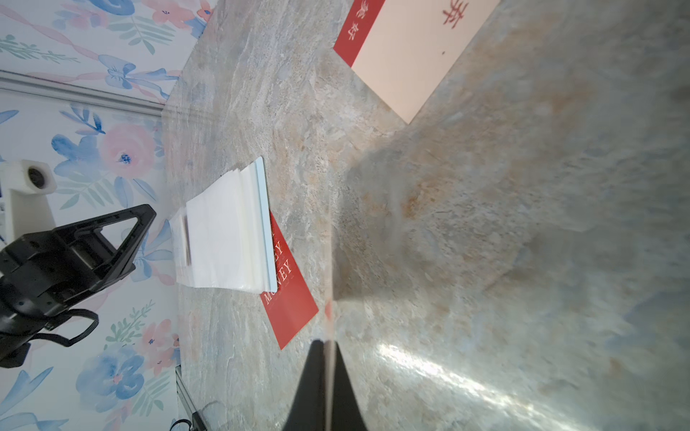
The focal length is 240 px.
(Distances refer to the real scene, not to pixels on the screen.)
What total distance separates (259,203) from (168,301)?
646 millimetres

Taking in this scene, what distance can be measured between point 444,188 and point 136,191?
2.713ft

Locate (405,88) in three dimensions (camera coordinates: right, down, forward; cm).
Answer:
(4.6, -7.3, 14.8)

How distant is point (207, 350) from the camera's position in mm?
479

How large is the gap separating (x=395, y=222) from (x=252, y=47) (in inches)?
10.28

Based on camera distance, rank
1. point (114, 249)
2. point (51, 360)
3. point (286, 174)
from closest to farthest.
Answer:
1. point (286, 174)
2. point (114, 249)
3. point (51, 360)

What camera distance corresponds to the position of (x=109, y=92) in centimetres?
62.9

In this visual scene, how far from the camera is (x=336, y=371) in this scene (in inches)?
2.97

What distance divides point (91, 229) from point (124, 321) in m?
0.570

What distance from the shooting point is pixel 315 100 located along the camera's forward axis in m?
0.209

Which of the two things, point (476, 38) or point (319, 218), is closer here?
point (476, 38)

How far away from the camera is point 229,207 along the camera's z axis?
33.2 cm

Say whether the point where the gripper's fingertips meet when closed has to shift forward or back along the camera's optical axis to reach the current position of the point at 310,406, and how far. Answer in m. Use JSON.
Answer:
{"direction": "back", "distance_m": 0.032}

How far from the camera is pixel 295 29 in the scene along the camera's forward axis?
0.223m

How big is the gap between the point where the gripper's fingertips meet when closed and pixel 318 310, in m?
0.130

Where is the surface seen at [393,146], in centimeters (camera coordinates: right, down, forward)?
(4.1, -4.2, 15.7)

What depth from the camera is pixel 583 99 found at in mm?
96

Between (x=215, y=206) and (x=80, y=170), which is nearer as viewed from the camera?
(x=215, y=206)

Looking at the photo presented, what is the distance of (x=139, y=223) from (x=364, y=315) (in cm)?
25.3

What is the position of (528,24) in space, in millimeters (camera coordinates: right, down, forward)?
(87, -78, 106)

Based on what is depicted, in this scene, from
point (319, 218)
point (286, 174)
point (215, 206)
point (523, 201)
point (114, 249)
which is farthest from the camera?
point (215, 206)

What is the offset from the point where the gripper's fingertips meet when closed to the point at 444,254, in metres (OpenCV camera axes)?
(0.065, -0.030, 0.043)

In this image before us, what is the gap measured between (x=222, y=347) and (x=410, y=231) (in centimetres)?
40.4

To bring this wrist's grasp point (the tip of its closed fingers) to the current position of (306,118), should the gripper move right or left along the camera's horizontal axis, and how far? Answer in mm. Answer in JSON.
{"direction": "left", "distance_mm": 23}

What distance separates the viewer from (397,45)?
14.9 centimetres

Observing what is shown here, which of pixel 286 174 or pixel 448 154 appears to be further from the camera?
pixel 286 174

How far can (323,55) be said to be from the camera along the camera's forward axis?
19.9cm
